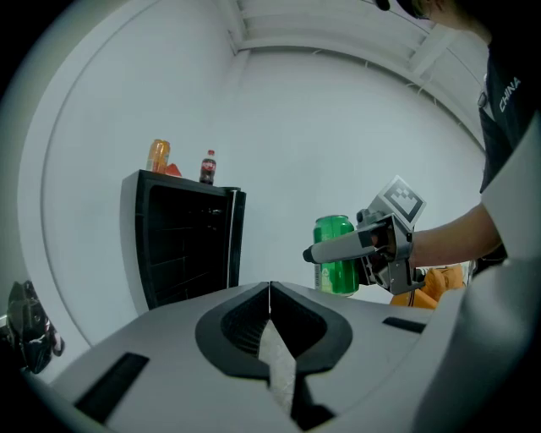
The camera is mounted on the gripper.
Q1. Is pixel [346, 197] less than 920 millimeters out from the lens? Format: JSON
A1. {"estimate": true}

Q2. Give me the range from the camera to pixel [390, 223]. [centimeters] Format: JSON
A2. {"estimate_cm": 13.5}

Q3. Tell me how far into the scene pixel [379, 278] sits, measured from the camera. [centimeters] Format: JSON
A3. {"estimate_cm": 14.5}

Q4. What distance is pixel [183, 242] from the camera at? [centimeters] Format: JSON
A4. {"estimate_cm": 63.5}

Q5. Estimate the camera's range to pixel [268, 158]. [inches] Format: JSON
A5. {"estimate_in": 32.8}

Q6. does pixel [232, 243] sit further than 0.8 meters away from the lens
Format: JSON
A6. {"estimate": false}

